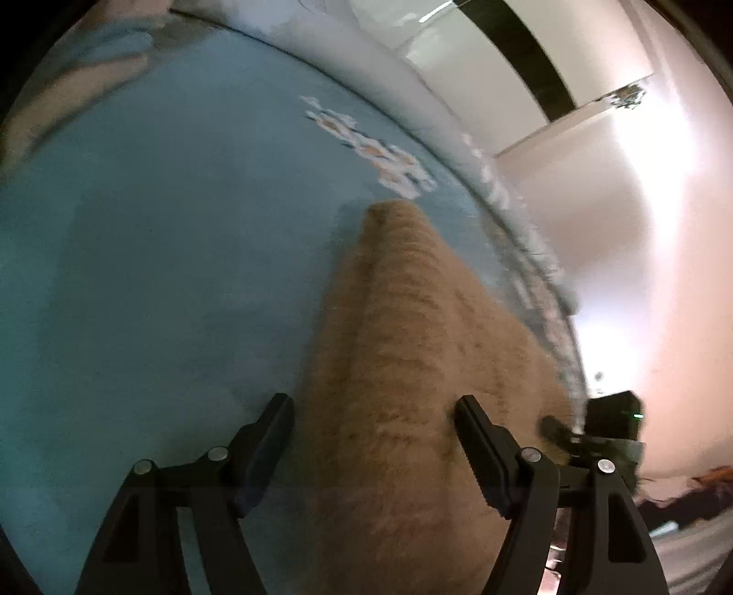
Query: Determine whether the spot at x=550, y=343 or the spot at x=555, y=223 is closer to the camera.
Result: spot at x=550, y=343
Query: Range to the spot at x=234, y=380, in inches? Number only.
Result: 4.4
Query: The spot at x=403, y=148 or the spot at x=264, y=134: which one is nearer the camera?
Result: spot at x=264, y=134
Query: Camera distance of the spot at x=463, y=425, in inches? Number only.
Result: 4.3
Query: What's the spatial distance between the spot at x=240, y=317 and the spot at x=264, y=134, in inches? Number only.
Result: 6.5
Query: What is the direct line distance between the spot at x=555, y=223 and the spot at x=463, y=425, in inches? Number only.
Result: 112.7
Query: What distance is the spot at x=240, y=317 from the camera at, in inches? Number only.
Result: 4.9
